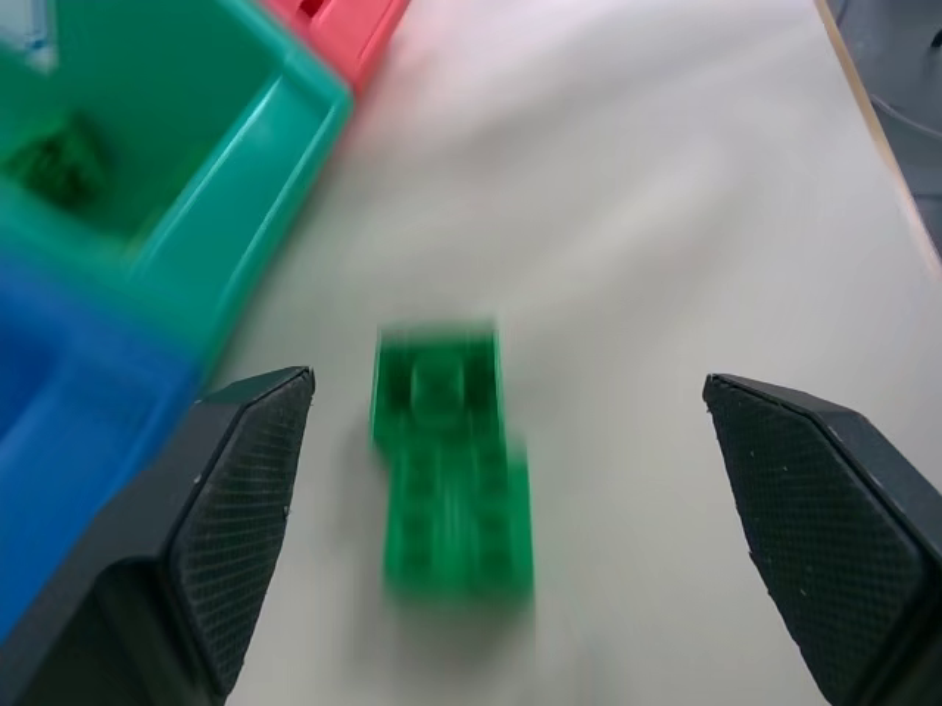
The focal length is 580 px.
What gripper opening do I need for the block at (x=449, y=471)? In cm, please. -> 3.4cm
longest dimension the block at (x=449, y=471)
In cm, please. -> 7.2cm
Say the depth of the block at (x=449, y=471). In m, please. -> 0.143m
